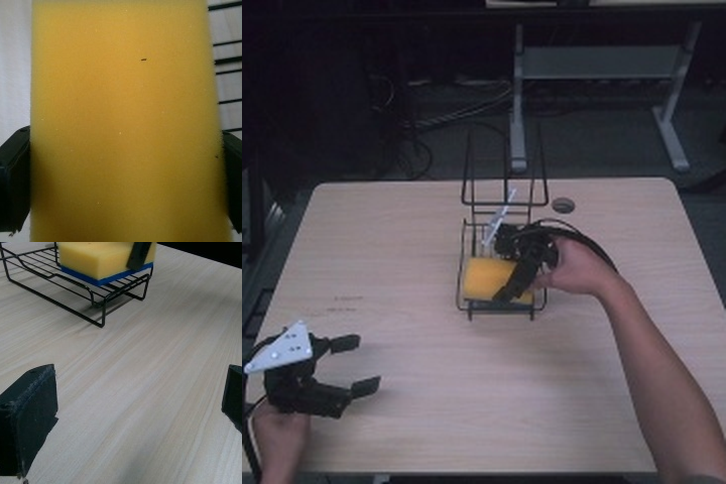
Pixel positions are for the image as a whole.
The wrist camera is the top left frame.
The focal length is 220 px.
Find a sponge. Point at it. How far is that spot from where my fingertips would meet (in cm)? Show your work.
Where the fingertips would meet: at (115, 133), depth: about 11.2 cm
Sponge: at (122, 112), depth: about 6.6 cm
Forward = object depth - fingertip depth = 6.6 - 11.2 = -4.6 cm
Right of the fingertips: about -0.2 cm
Down from the fingertips: about -0.9 cm
Straight-line distance = sqrt(forward^2 + right^2 + down^2) = sqrt((-4.6)^2 + (-0.2)^2 + (-0.9)^2) = 4.7 cm
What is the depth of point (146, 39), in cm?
6.9
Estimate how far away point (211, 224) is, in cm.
6.5
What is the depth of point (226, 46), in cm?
17.1
